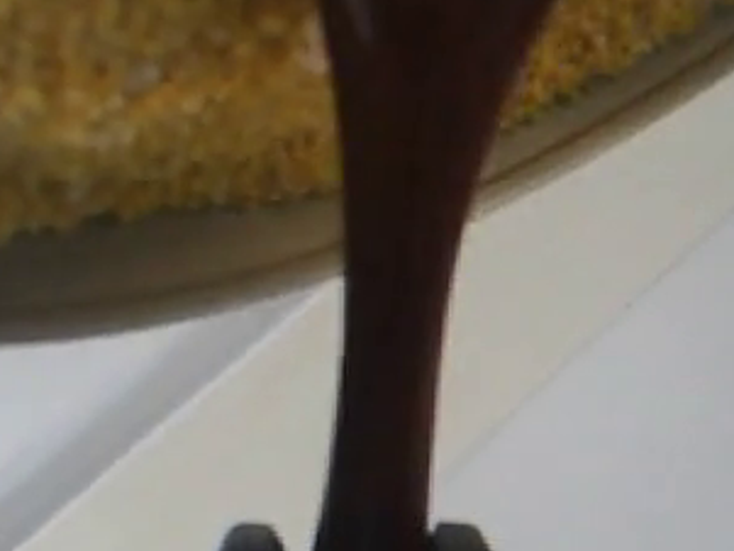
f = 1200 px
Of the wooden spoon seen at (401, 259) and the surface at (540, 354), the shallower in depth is the wooden spoon seen at (401, 259).
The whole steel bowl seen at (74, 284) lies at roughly 108mm from the camera.
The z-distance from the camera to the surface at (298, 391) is 404mm.
